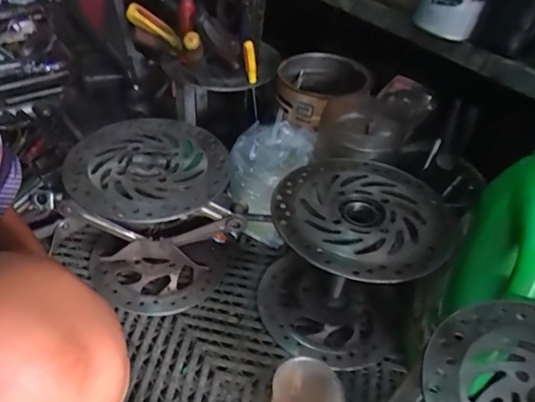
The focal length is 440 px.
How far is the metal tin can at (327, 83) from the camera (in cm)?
76.7
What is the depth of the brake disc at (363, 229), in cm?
54.8
